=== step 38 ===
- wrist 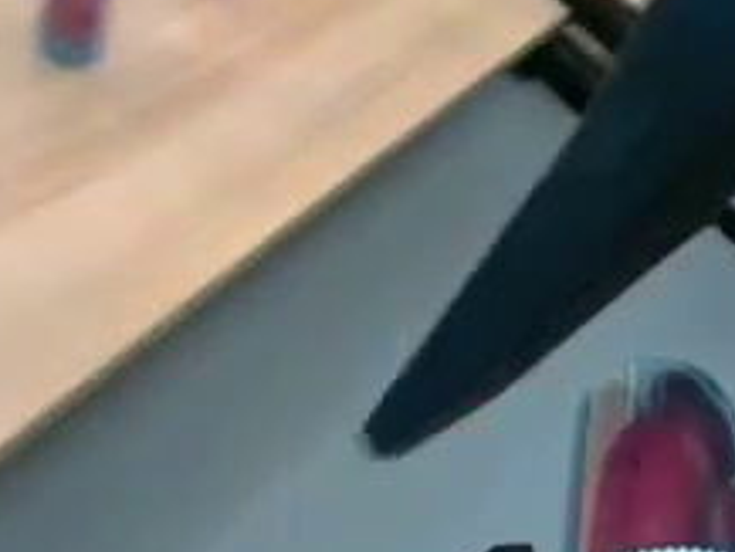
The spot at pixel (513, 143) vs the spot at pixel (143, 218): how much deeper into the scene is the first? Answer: 13.8 centimeters.
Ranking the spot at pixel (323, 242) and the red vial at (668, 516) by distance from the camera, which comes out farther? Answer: The spot at pixel (323, 242).
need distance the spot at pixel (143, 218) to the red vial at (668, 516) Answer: 30.7 centimeters.
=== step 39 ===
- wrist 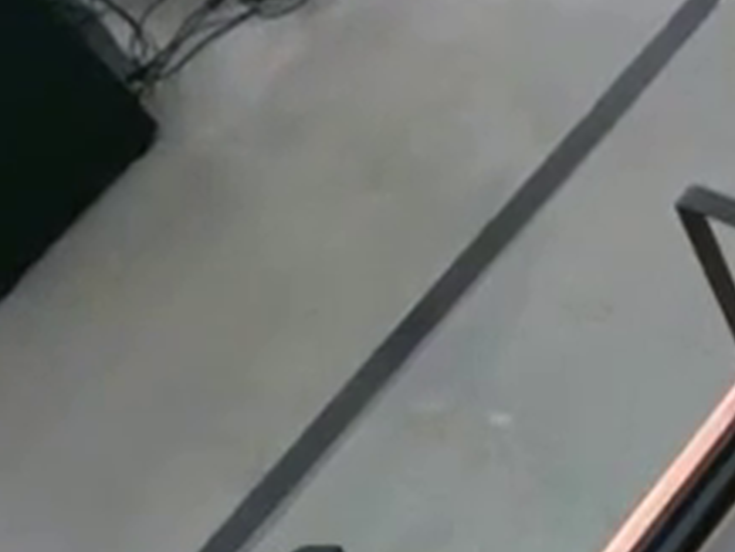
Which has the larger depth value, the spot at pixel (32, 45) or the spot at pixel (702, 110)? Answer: The spot at pixel (32, 45).
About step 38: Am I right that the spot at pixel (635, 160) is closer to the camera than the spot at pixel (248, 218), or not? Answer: Yes.
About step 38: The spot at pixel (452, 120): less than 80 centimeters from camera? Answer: Yes.
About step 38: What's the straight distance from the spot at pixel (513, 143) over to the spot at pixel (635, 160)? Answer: 41.8 centimeters.
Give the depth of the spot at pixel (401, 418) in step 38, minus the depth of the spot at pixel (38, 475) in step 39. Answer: -207.1 centimeters.
